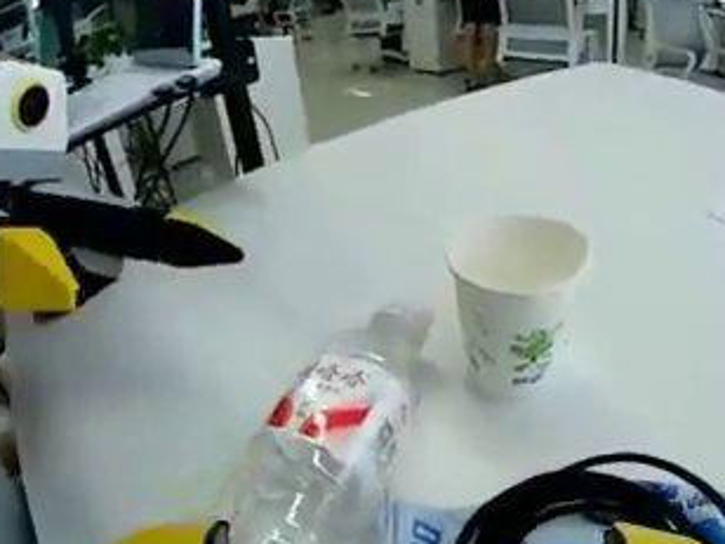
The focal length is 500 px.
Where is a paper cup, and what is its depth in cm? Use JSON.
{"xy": [514, 267], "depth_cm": 23.3}
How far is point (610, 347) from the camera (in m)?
0.29
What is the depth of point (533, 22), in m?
2.34
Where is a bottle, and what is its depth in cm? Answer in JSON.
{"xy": [309, 474], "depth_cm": 18.4}
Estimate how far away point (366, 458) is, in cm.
19.4
